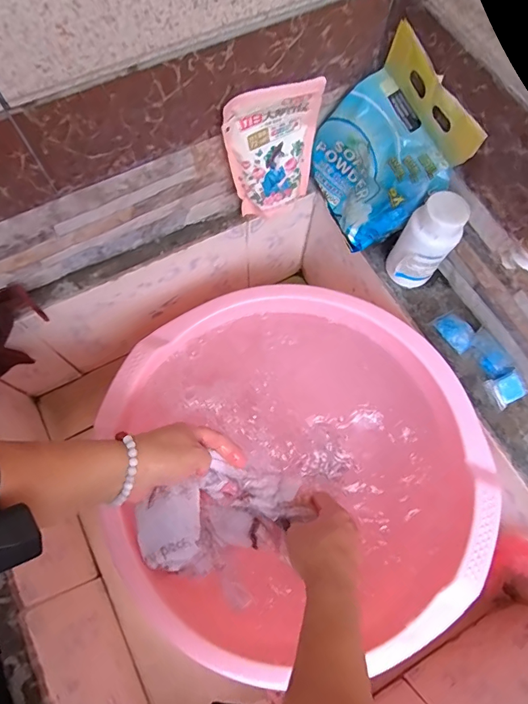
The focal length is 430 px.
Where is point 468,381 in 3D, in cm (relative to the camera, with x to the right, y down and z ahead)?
(23.1, 3.4, 48.5)

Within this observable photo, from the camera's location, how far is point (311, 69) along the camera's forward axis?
17.40 inches

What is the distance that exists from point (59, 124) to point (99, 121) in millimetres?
34

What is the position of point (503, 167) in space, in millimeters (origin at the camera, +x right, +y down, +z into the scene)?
(217, -166, 388)

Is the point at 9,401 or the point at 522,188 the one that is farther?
the point at 9,401

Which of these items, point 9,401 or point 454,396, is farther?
point 9,401

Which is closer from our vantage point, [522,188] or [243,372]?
[522,188]

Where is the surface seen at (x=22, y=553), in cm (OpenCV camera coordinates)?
(-15.0, 12.5, 26.7)

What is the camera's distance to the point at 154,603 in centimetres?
44.8

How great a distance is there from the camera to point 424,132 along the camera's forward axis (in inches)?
17.66

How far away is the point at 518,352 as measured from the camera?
481 millimetres

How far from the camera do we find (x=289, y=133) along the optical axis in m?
0.481

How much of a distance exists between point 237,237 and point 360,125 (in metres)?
0.201

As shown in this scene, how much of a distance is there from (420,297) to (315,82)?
264 millimetres

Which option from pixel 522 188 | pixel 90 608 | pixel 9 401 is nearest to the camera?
pixel 522 188

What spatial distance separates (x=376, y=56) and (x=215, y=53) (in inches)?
7.64

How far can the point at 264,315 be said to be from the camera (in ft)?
1.780

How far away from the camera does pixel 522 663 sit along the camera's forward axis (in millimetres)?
458

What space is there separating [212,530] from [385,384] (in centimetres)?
25.4

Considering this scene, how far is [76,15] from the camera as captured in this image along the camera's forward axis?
0.989 ft

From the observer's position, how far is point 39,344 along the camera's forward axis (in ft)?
1.850

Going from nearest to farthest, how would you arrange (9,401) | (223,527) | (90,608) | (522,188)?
(522,188) → (223,527) → (90,608) → (9,401)

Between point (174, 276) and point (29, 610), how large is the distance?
404 millimetres
